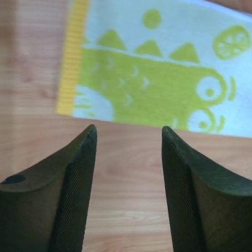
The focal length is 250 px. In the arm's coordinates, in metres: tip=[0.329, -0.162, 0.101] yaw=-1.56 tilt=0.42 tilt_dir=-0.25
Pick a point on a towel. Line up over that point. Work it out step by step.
Towel: pixel (179, 77)
Going straight down, the gripper lands at: (118, 77)
Error right in the image: about 0.055 m
Error up in the image: about -0.002 m
Image right, in the arm's axes = (cos(yaw), sin(yaw)) = (cos(-1.56), sin(-1.56)) = (0.011, -1.000)
Image up, in the arm's axes = (-sin(yaw), cos(yaw)) = (1.000, 0.011)
Move = error right * image right + error up * image up = 0.055 * (0.011, -1.000) + (-0.002) * (1.000, 0.011) = (-0.001, -0.055) m
New position = tip + move = (0.329, -0.162) + (-0.001, -0.055) = (0.328, -0.217) m
Length of the move = sqrt((-0.001)^2 + (-0.055)^2) = 0.055 m
Lined up before the move (within 0.02 m)? 0.055 >= 0.02, so no
